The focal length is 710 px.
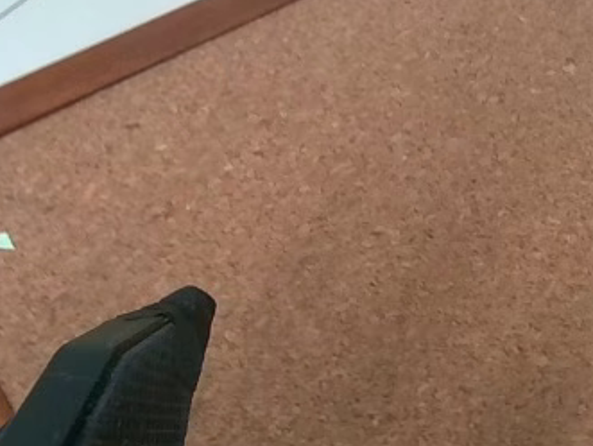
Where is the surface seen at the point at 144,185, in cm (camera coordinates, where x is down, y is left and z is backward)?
(-1.1, 4.4, -21.5)

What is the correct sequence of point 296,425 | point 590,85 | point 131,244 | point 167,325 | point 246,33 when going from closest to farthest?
point 167,325 → point 296,425 → point 131,244 → point 590,85 → point 246,33

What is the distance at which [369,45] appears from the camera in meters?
0.239

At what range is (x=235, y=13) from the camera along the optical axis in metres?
0.250

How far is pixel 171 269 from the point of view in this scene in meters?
0.199

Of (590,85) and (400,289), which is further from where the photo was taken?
(590,85)

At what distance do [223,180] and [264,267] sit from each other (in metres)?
0.033

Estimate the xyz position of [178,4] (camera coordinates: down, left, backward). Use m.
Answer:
(-0.080, 0.042, -0.268)

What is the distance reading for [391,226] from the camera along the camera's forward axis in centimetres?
20.1

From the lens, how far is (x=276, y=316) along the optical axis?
18.9cm

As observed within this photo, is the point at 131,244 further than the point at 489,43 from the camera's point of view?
No

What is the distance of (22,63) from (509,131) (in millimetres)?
167

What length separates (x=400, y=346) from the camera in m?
0.181

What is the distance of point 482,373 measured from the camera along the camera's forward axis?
6.90 inches

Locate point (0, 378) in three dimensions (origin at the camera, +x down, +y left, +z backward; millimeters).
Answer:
(39, 73, -185)

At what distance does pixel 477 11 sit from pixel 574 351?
0.424ft

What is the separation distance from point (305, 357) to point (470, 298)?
0.047 meters

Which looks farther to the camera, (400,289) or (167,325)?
(400,289)

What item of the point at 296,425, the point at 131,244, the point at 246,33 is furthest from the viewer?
the point at 246,33

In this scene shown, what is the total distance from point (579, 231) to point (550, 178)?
2.0cm

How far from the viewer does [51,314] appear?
194mm

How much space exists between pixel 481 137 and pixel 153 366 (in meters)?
0.157

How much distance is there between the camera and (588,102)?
22.1 centimetres
